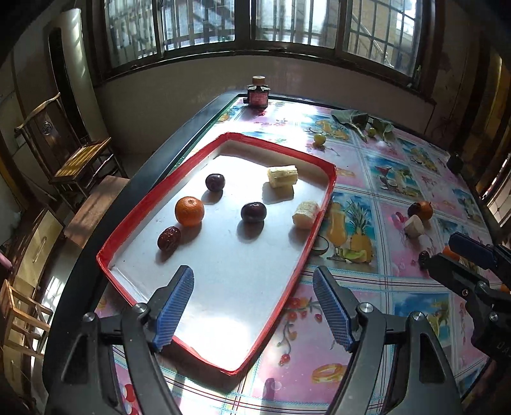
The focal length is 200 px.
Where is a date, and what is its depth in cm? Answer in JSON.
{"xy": [168, 238], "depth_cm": 20.1}
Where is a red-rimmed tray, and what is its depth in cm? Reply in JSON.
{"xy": [323, 204], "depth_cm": 23.6}
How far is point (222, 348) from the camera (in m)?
0.148
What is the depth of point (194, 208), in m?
0.213
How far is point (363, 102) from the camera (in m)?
0.951
